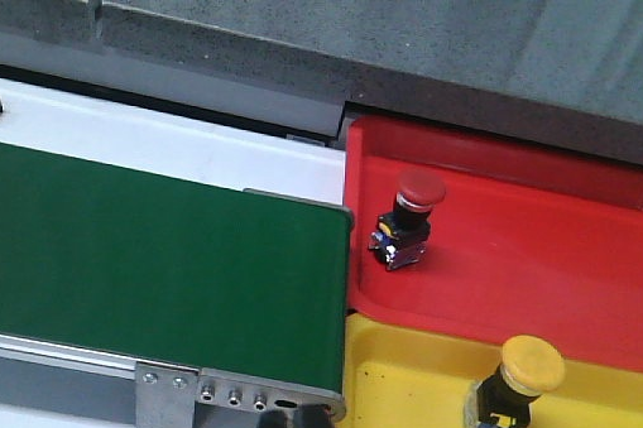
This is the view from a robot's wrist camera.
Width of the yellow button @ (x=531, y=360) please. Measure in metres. About 0.036 metres across.
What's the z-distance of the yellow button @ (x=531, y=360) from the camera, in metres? 0.360 metres, roughly.
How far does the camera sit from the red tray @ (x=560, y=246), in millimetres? The depth is 553 millimetres.
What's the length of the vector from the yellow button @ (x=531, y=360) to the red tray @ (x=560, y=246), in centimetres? Straight line: 23.1 centimetres.
